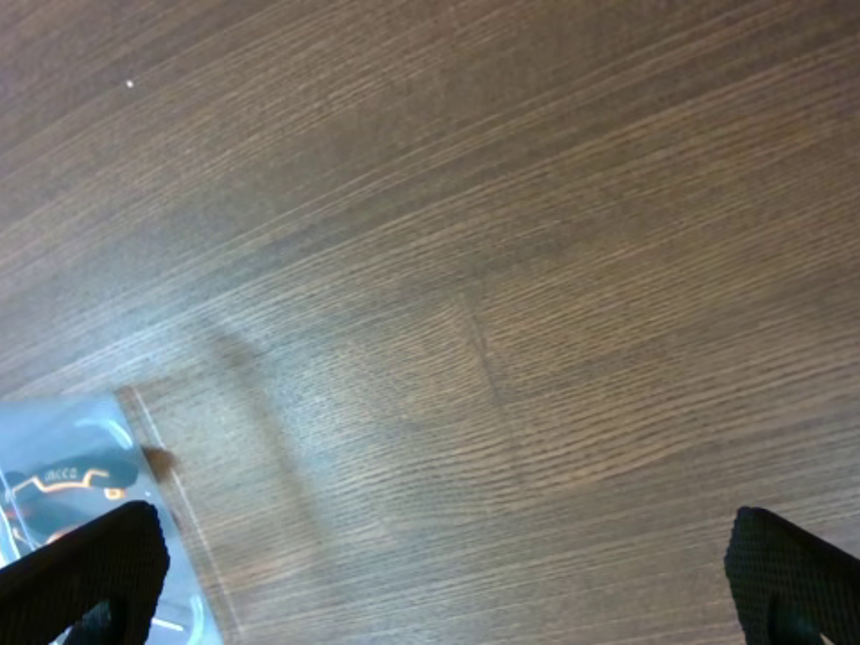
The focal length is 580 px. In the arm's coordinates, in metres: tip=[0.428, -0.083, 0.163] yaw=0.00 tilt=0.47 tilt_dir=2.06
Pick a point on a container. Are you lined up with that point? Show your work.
Container: pixel (0, 472)
Going straight down, the gripper lands at: (539, 389)
Offset right in the picture ~ -0.209 m
Offset up in the picture ~ -0.030 m
Picture right, in the arm's axes = (cos(yaw), sin(yaw)) = (cos(0.00), sin(0.00)) = (1.000, 0.000)
Picture up, in the arm's axes = (-sin(yaw), cos(yaw)) = (0.000, 1.000)
Move = offset right * picture right + offset up * picture up = -0.209 * (1.000, 0.000) + (-0.030) * (0.000, 1.000) = (-0.209, -0.030) m
New position = tip + move = (0.428, -0.083) + (-0.209, -0.030) = (0.219, -0.113) m
Length of the move = sqrt((-0.209)**2 + (-0.030)**2) = 0.211 m
Lined up (within 0.02 m)? 0.211 >= 0.02, so no
